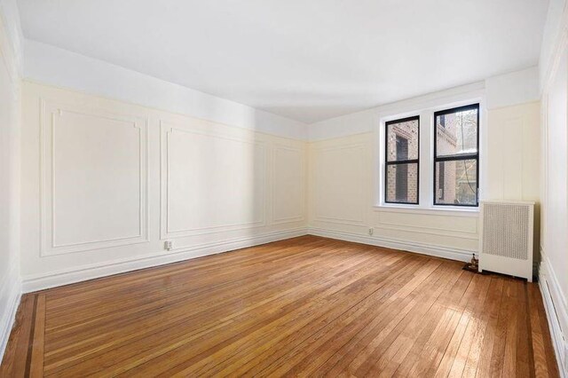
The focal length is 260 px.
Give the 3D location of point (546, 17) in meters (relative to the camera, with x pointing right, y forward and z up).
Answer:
(2.32, 2.32, 1.52)

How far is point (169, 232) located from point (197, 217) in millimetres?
480

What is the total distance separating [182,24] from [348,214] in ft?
13.7

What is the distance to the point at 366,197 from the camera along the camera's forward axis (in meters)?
5.02

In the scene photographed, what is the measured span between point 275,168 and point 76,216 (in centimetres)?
327

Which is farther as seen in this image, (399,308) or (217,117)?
(217,117)

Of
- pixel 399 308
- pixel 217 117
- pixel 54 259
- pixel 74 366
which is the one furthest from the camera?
pixel 217 117

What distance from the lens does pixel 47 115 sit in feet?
9.16

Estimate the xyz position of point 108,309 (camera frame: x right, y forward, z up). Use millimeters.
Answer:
(-1552, 2322, -1065)

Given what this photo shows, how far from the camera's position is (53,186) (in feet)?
9.23

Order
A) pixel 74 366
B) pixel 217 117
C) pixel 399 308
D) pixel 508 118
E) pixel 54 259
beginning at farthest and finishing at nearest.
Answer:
pixel 217 117
pixel 508 118
pixel 54 259
pixel 399 308
pixel 74 366

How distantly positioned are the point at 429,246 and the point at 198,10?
439 centimetres

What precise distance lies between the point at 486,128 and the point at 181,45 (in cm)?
402

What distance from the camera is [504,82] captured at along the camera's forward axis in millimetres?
3445

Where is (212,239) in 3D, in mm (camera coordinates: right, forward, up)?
(-1162, 4266, -816)

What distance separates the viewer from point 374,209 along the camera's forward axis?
488 cm

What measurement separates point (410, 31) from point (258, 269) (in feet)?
10.3

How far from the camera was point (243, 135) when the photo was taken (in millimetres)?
4707

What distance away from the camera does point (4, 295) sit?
74.2 inches

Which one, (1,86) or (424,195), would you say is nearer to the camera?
(1,86)

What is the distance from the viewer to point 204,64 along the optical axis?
10.5 ft

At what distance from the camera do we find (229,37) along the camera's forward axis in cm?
263
